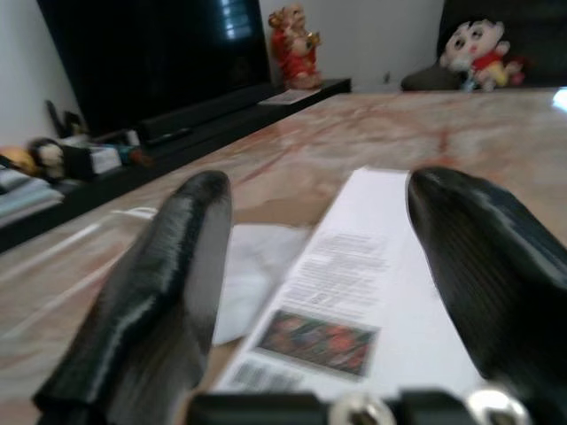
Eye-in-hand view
Operator: Point x=304, y=137 closer than point x=274, y=283? Yes or no?
Robot: No
Operator: Depth of point x=243, y=171 from the viewer? Report lengths in cm. Roughly is fine.
Robot: 51 centimetres
Operator: Looking at this photo, would you say point x=362, y=289 is nearer to the camera than point x=16, y=339? Yes or no?
Robot: Yes
Operator: Judging from the image, how far is point x=243, y=171 from point x=362, y=289? Report lengths in cm. Roughly is fine.
Robot: 35 centimetres
Operator: How far into the scene is point x=467, y=176, counting from the camera? Report lengths in cm. Roughly is fine.
Robot: 8 centimetres
